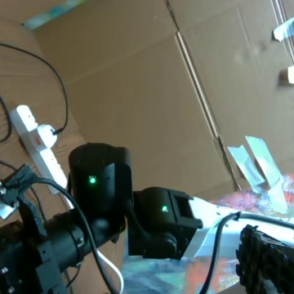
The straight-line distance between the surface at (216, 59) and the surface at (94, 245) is 0.770 m.
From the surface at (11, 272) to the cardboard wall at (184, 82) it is 0.790 m.
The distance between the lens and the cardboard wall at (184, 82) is 0.906 m.
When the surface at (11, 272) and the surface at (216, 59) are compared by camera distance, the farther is the surface at (216, 59).
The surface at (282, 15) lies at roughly 0.856 m from the camera.
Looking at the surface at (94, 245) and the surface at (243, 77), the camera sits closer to the surface at (94, 245).
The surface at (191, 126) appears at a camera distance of 0.944 m.
